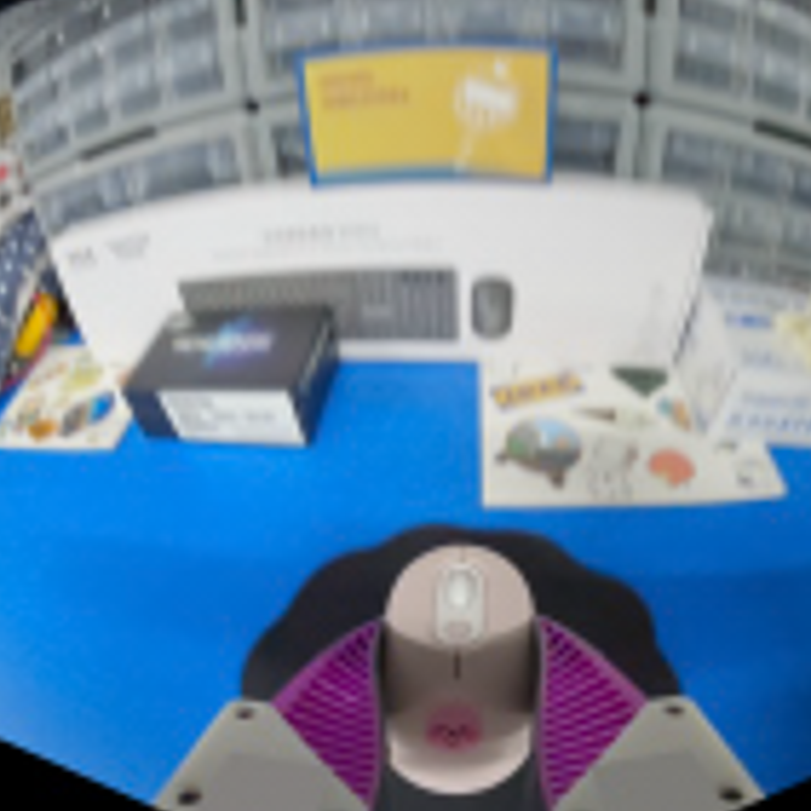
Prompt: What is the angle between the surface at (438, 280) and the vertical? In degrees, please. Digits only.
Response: 0

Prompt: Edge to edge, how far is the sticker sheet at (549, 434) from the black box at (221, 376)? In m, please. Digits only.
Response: 0.105

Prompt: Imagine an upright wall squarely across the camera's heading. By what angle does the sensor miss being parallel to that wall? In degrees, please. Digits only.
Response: 43

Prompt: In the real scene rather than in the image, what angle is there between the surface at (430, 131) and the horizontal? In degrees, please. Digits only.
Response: 90

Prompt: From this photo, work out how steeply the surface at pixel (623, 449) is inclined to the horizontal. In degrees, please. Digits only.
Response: 0

